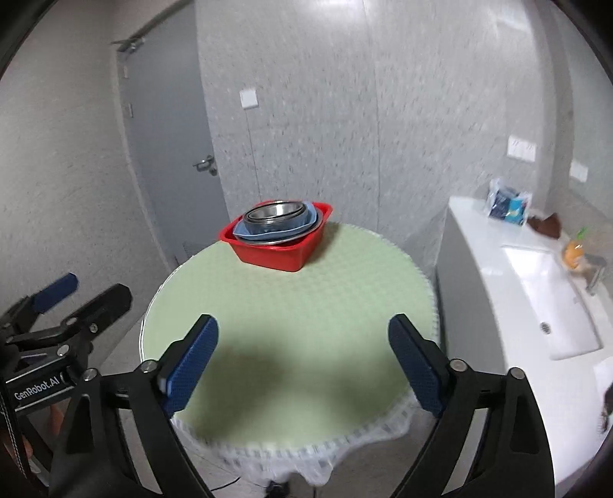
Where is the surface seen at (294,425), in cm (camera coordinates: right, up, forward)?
(-1.0, -22.5, 24.6)

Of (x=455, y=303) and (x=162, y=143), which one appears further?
(x=162, y=143)

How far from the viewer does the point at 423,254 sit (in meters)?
1.08

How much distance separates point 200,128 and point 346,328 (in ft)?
4.33

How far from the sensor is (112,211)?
1.38 meters

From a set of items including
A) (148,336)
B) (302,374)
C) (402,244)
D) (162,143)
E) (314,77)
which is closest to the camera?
(302,374)

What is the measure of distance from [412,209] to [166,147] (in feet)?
5.09

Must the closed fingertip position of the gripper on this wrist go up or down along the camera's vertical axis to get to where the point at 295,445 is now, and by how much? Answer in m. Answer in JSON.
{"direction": "down", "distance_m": 0.206}

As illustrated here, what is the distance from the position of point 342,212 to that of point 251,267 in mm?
688

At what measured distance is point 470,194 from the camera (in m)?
0.84

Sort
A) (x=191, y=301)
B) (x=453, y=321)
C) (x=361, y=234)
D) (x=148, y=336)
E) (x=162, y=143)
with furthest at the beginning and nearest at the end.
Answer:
1. (x=162, y=143)
2. (x=453, y=321)
3. (x=361, y=234)
4. (x=191, y=301)
5. (x=148, y=336)

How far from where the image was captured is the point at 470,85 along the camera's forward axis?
580mm

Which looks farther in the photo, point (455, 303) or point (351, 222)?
point (351, 222)

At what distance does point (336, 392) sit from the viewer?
279mm

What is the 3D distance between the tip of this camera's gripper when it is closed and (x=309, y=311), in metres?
0.29

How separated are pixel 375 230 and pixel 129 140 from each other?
1.90 m

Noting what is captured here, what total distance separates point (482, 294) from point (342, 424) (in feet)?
1.67

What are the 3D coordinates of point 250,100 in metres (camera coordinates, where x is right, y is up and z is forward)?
(-0.243, 0.705, 0.920)

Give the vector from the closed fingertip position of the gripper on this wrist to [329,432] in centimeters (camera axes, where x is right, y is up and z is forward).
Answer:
(3.3, -19.1, 10.4)

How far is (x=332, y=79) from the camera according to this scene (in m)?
0.77

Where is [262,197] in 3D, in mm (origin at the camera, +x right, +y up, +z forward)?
(-208, 282, 1205)

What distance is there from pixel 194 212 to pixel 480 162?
5.677 feet

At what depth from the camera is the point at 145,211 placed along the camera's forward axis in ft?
5.49

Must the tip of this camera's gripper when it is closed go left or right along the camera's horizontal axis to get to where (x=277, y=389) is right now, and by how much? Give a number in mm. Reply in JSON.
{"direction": "left", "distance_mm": 36}

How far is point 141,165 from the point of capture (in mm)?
1477

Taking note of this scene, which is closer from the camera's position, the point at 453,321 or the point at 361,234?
the point at 361,234

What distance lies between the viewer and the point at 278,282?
48.0 centimetres
